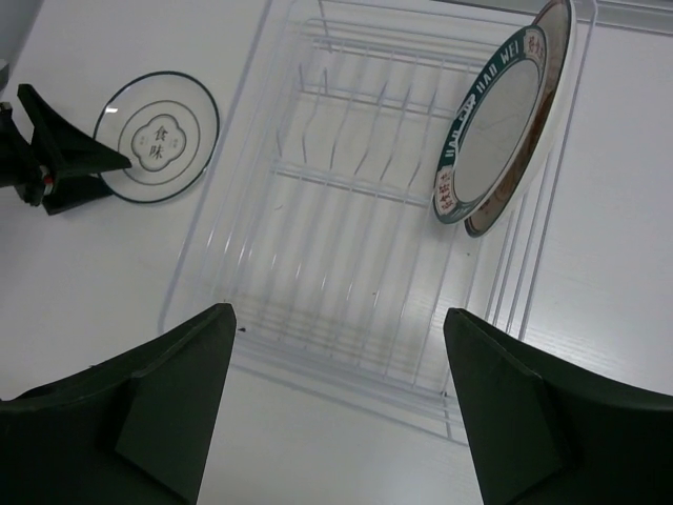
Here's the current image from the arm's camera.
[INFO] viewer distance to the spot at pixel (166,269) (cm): 51
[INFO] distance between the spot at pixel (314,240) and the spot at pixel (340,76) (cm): 21
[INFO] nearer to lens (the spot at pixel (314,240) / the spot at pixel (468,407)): spot at pixel (468,407)
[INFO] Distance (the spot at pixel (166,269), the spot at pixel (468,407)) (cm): 46
